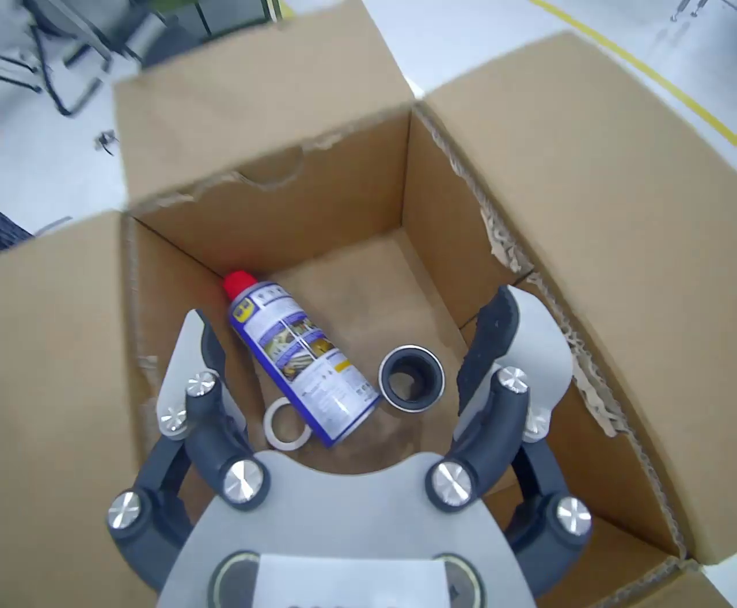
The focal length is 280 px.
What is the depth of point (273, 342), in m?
0.240
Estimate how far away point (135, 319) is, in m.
0.168
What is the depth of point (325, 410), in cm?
21.7
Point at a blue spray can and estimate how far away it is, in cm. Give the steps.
Pixel: (299, 360)
Opposite edges: (267, 372), (320, 328)
Apparent size = sqrt((320 - 267)**2 + (372 - 328)**2) = 69 px
Actual size ~ 5.8 cm
Depth = focal length * actual size / apparent size = 280 * 5.8 / 69 = 23.5 cm
